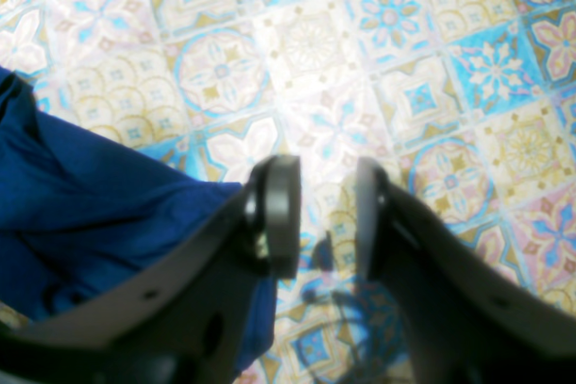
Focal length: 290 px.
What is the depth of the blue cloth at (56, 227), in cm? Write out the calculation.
Physical span ≈ 15.6 cm
Opposite edges: (15, 309), (102, 137)
Apparent span = sqrt((102 - 15)^2 + (309 - 137)^2) = 193 px
Depth = focal length * physical span / apparent span = 290 * 15.6 / 193 = 23.4 cm
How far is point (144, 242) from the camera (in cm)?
25.5
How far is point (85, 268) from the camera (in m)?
0.25
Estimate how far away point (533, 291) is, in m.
0.30
